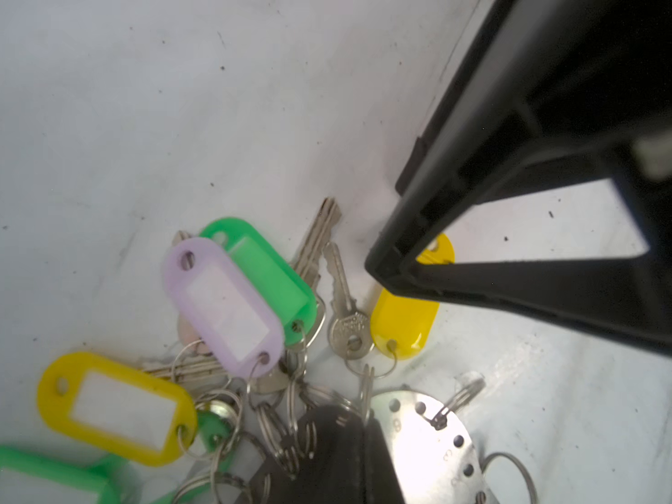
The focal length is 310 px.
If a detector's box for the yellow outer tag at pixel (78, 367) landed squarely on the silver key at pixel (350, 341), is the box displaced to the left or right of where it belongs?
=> right
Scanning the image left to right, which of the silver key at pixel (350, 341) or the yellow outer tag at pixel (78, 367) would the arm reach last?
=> the silver key
